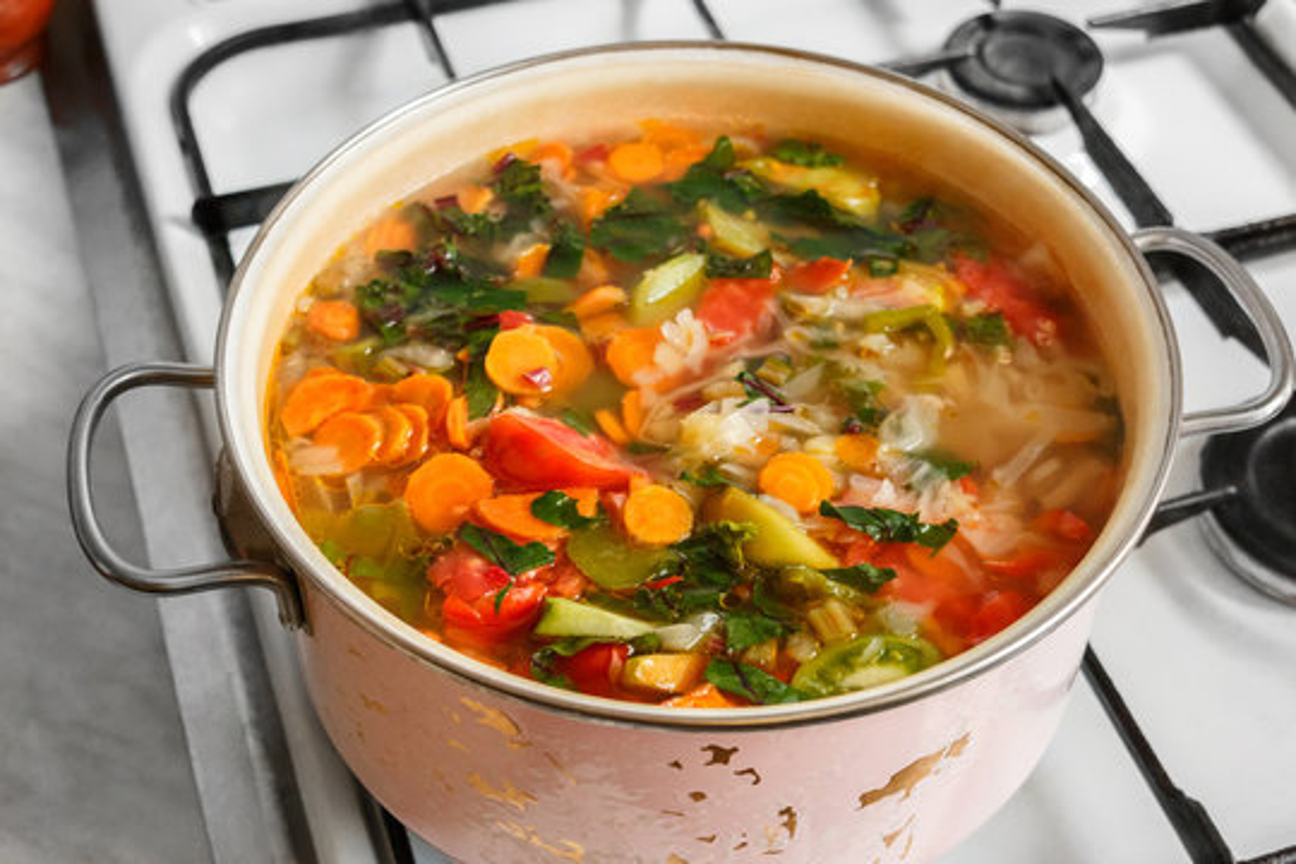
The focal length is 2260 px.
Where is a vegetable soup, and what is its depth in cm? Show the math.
Pixel: (694, 416)
Edge pixels: (277, 394), (1119, 438)
Span in the image = sqrt((1119 - 277)^2 + (438 - 394)^2) = 843 px
Physical span: about 23.2 cm
Depth = focal length * physical span / span in the image = 2260 * 23.2 / 843 = 62.2 cm
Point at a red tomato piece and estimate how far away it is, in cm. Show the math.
Pixel: (550, 454)
Edge pixels: (486, 440), (634, 471)
Span in the image = sqrt((634 - 486)^2 + (471 - 440)^2) = 151 px
Physical span: about 4.0 cm
Depth = focal length * physical span / span in the image = 2260 * 4.0 / 151 = 59.9 cm
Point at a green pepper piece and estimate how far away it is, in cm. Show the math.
Pixel: (865, 663)
Edge pixels: (793, 680), (934, 646)
Span in the image = sqrt((934 - 793)^2 + (680 - 646)^2) = 145 px
Physical span: about 3.6 cm
Depth = focal length * physical span / span in the image = 2260 * 3.6 / 145 = 56.1 cm
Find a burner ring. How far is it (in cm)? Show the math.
Pixel: (1023, 58)
Edge pixels: (946, 46), (1100, 63)
Span in the image = sqrt((1100 - 946)^2 + (63 - 46)^2) = 155 px
Physical span: about 5.3 cm
Depth = focal length * physical span / span in the image = 2260 * 5.3 / 155 = 77.3 cm
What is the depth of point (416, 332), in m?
0.651
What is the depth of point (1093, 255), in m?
0.615
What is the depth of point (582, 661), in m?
0.564
